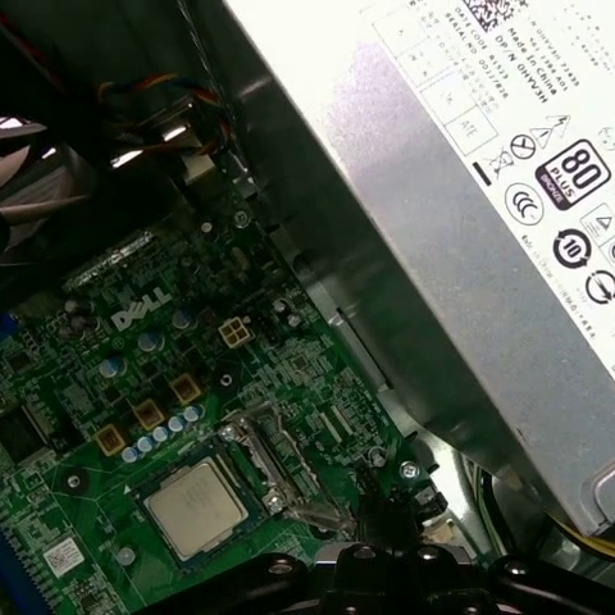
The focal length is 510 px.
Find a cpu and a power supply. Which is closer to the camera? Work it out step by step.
Cpu: pixel (196, 506), depth ≈ 20.2 cm
Power supply: pixel (484, 256), depth ≈ 8.4 cm
Depths: 8.4 < 20.2
Closer to the camera: power supply
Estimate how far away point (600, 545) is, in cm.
17.2
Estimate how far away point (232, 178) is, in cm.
22.7
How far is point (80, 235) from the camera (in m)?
0.156
